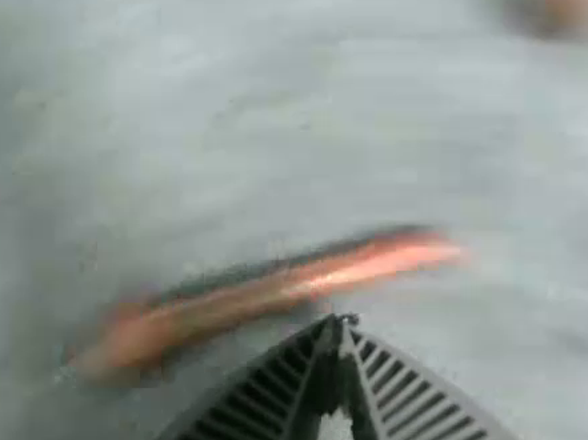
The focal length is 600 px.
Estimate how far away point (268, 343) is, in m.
0.135
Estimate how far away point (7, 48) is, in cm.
14.5
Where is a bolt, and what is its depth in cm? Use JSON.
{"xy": [268, 300], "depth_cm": 13.4}
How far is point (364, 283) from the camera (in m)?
0.135
